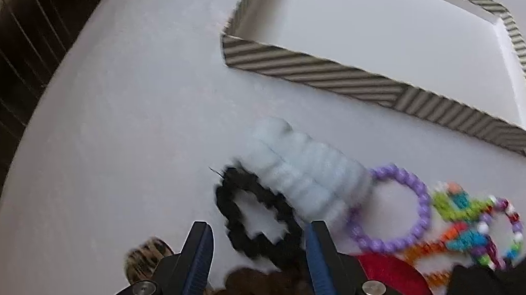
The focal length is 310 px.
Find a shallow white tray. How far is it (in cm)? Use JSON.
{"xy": [340, 17], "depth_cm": 29.6}
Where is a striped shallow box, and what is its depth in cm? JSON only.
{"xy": [241, 53], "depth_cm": 24.1}
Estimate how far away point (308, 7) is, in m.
0.300
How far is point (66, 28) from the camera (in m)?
0.372
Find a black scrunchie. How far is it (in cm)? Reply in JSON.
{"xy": [286, 252], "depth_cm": 16.6}
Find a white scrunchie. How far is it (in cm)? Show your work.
Pixel: (320, 181)
Opposite edges: (249, 142), (356, 206)
Apparent span = √((356 − 249)² + (206 − 142)²) = 125 px
Real span ≈ 7.6 cm
Depth = focal length × real span ÷ apparent span = 310 × 7.6 ÷ 125 = 18.8 cm
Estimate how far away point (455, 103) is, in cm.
21.1
